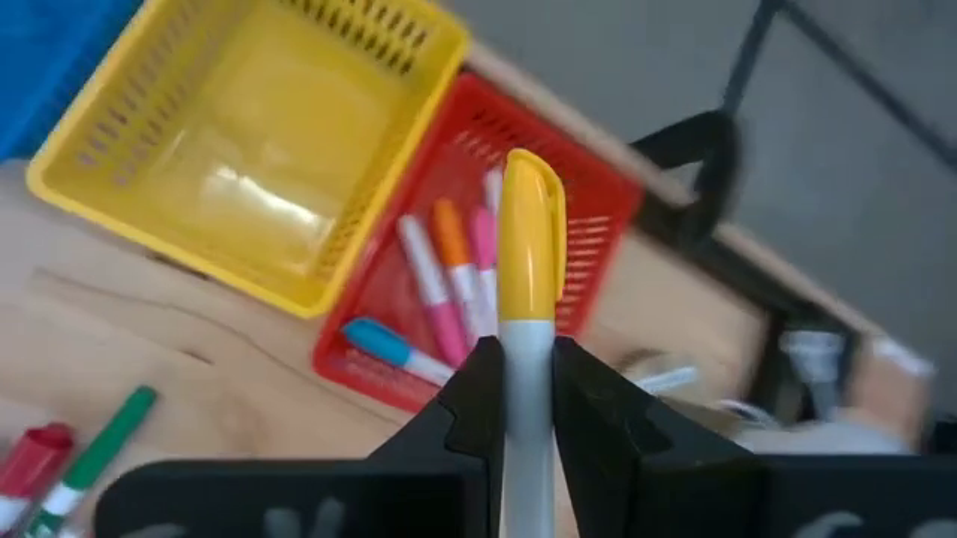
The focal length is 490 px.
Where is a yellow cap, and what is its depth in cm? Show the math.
Pixel: (533, 193)
Edge pixels: (532, 154), (532, 319)
Span in the image = 319 - 154 = 165 px
Physical span ≈ 3.7 cm
Distance = focal length * physical span / span in the image = 490 * 3.7 / 165 = 11.0 cm
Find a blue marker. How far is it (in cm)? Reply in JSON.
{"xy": [367, 334], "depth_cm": 24.8}
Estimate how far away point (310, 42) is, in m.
0.254
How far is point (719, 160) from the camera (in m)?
0.309
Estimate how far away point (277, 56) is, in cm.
24.8
